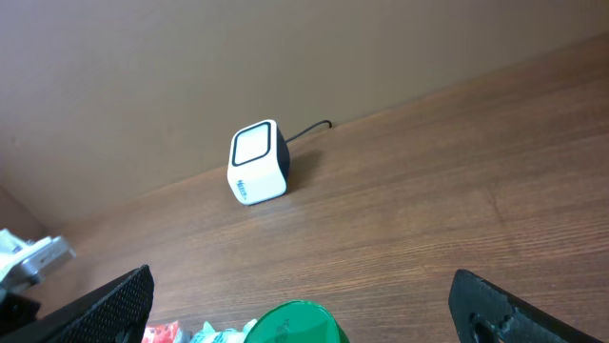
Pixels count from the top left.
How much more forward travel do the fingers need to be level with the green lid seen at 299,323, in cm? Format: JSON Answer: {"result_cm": 6.0}
